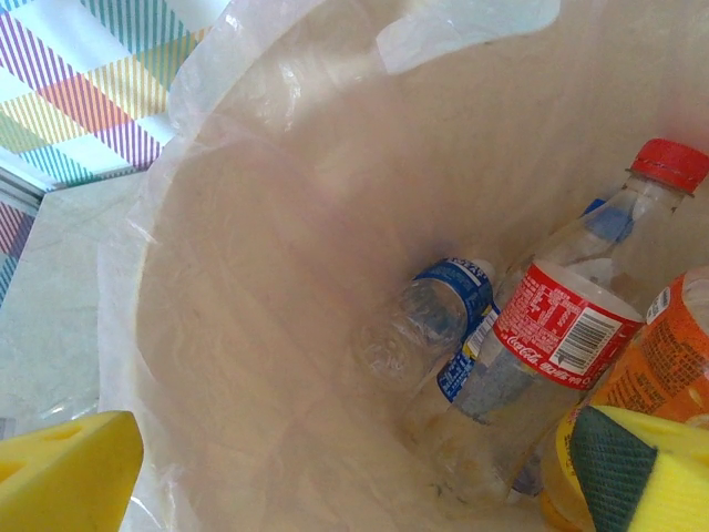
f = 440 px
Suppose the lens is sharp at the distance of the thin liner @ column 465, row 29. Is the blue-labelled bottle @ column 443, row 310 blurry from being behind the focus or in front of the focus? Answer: behind the focus
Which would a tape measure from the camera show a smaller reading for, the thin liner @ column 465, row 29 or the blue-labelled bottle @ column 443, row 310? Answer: the thin liner
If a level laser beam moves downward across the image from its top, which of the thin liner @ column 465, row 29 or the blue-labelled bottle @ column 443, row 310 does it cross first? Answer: the thin liner
